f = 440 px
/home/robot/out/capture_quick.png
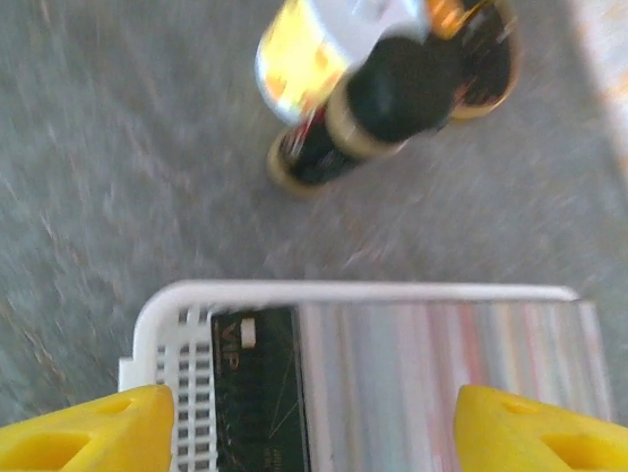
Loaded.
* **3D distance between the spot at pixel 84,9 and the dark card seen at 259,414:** 20.9cm
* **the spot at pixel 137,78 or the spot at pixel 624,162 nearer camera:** the spot at pixel 137,78
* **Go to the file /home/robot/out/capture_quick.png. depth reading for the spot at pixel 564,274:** 35.1cm
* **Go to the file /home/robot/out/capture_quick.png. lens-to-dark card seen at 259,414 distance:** 17.7cm
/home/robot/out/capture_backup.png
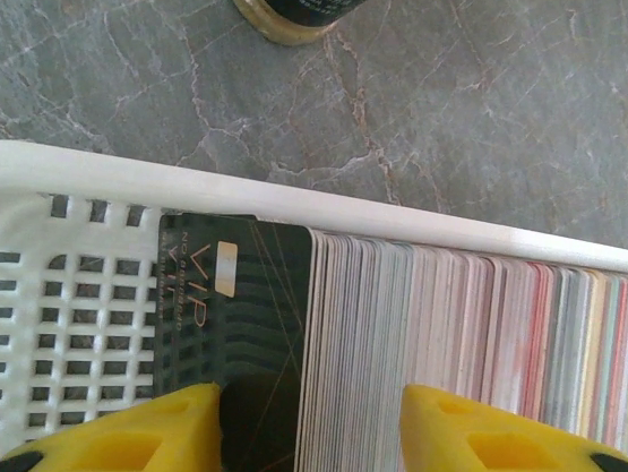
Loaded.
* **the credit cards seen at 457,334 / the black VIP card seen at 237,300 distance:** 5.6cm
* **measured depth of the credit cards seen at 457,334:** 11.1cm
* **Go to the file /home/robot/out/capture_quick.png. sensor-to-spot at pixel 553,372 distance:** 23.7cm
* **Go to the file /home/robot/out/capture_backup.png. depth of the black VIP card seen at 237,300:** 9.4cm
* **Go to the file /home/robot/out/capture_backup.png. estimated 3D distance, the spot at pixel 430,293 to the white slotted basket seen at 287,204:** 4.1cm
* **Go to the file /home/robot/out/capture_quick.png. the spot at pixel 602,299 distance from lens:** 36.7cm
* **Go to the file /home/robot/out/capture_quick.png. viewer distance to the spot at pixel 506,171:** 34.2cm
